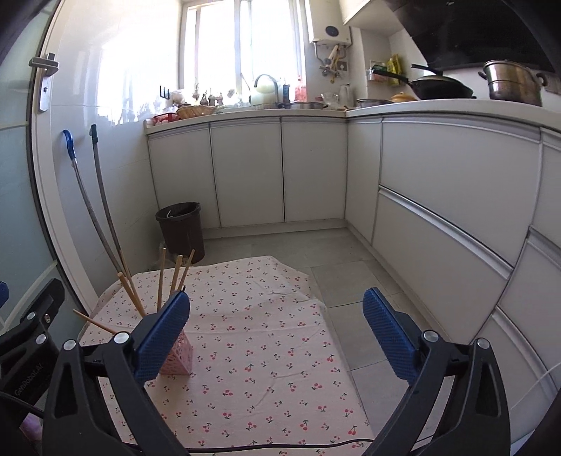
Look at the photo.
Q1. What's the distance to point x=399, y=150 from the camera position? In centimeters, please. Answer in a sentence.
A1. Looking through the camera, point x=399, y=150 is about 71.5cm away.

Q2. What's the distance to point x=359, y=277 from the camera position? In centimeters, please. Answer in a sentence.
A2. Looking through the camera, point x=359, y=277 is about 96.9cm away.

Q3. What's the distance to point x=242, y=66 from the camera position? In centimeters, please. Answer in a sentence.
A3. Looking through the camera, point x=242, y=66 is about 144.2cm away.

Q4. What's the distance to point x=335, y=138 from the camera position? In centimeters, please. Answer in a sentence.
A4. Looking through the camera, point x=335, y=138 is about 117.0cm away.

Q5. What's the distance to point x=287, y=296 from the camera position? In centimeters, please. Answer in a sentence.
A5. Looking through the camera, point x=287, y=296 is about 51.0cm away.

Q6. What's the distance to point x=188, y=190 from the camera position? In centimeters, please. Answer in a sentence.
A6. Looking through the camera, point x=188, y=190 is about 121.4cm away.

